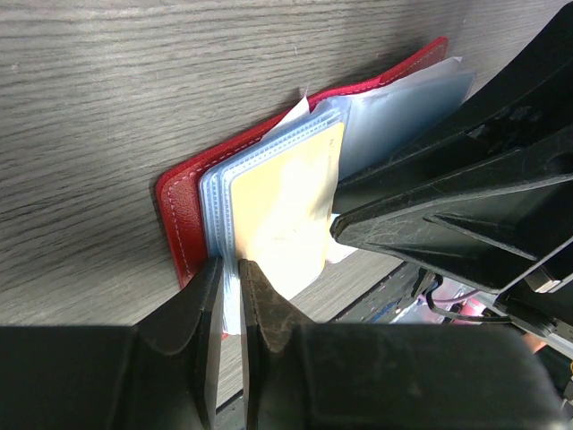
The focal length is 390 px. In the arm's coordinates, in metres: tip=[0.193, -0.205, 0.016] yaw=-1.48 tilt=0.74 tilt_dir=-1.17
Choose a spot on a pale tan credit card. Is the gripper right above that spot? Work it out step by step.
Pale tan credit card: at (281, 193)
Going straight down, the gripper lands at: (214, 253)
Gap right in the picture: about 0.023 m
Gap up in the picture: about 0.024 m
Picture right, in the arm's axes = (cos(yaw), sin(yaw)) = (cos(-1.48), sin(-1.48)) = (0.091, -0.996)
Picture up, in the arm's axes = (-sin(yaw), cos(yaw)) = (0.996, 0.091)
Move = gap right * picture right + gap up * picture up = 0.023 * (0.091, -0.996) + 0.024 * (0.996, 0.091) = (0.026, -0.021) m
Goal = tip + move = (0.193, -0.205) + (0.026, -0.021) = (0.219, -0.226) m
Distance to move = sqrt(0.026^2 + (-0.021)^2) = 0.033 m
Lined up (within 0.02 m)? 0.033 >= 0.02, so no
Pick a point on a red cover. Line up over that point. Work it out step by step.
Red cover: at (178, 201)
Going straight down, the gripper lands at: (214, 253)
Gap right in the picture: about -0.016 m
Gap up in the picture: about 0.035 m
Picture right, in the arm's axes = (cos(yaw), sin(yaw)) = (cos(-1.48), sin(-1.48)) = (0.091, -0.996)
Picture up, in the arm's axes = (-sin(yaw), cos(yaw)) = (0.996, 0.091)
Move = gap right * picture right + gap up * picture up = -0.016 * (0.091, -0.996) + 0.035 * (0.996, 0.091) = (0.033, 0.019) m
Goal = tip + move = (0.193, -0.205) + (0.033, 0.019) = (0.226, -0.186) m
Distance to move = sqrt(0.033^2 + 0.019^2) = 0.038 m
Lined up before moving (within 0.02 m)? 0.038 >= 0.02, so no
